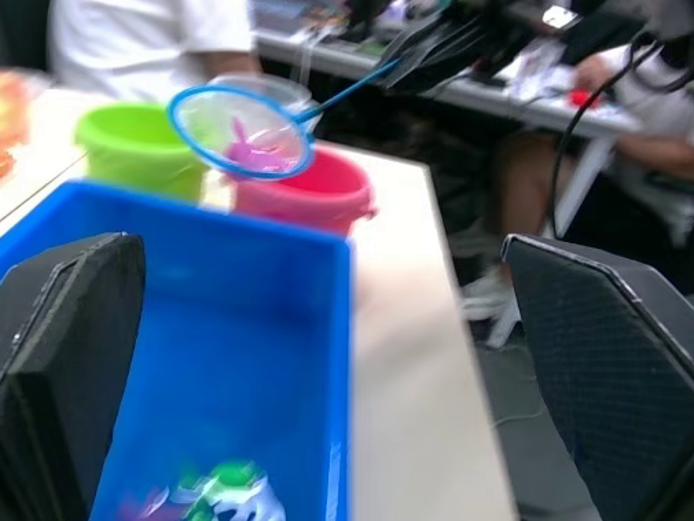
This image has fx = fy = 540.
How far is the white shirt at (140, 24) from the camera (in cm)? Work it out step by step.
True span ≈ 34.2 cm
Endpoints: (51, 24), (249, 24)
Span in pixels = 249 - 51 = 198 px
Depth = focal length * true span / span in pixels = 540 * 34.2 / 198 = 93.3 cm
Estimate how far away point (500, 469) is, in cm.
32.6
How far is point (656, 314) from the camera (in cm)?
6.4
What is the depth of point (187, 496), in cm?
24.8
